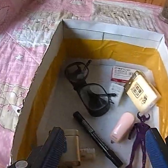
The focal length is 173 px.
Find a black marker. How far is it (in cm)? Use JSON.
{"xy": [98, 138], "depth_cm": 30.9}
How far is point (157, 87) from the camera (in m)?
0.368
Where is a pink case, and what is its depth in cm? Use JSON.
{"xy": [121, 126], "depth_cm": 30.2}
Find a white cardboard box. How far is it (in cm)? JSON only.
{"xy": [41, 68], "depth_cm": 26.1}
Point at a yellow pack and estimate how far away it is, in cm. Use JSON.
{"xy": [142, 94], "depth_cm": 34.4}
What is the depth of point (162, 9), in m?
0.629
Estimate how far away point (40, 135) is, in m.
0.280
